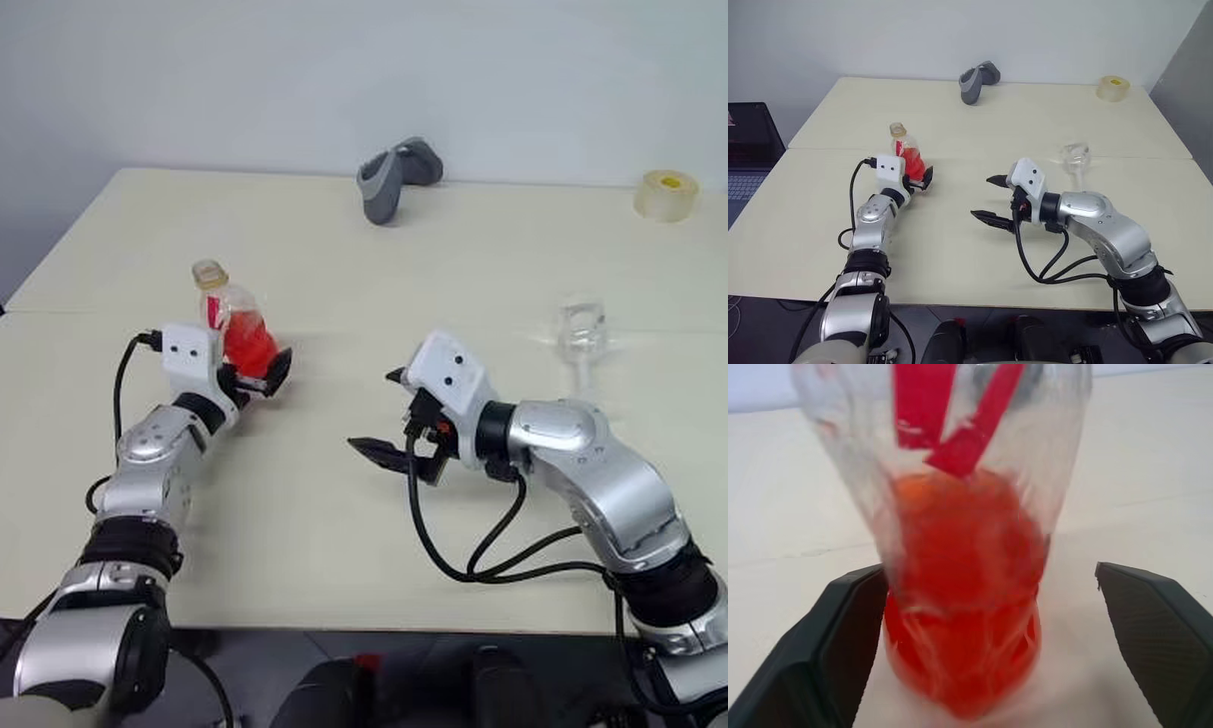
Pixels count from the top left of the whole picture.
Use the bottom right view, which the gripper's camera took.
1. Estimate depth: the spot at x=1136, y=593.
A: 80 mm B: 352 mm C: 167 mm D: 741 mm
A
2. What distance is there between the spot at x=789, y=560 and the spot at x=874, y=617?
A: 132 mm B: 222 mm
A
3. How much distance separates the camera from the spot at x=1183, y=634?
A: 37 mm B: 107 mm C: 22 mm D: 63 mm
D
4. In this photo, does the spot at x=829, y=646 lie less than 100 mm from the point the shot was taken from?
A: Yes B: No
A
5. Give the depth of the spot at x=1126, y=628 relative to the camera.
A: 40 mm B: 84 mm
B
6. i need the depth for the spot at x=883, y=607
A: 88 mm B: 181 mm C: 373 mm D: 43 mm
A
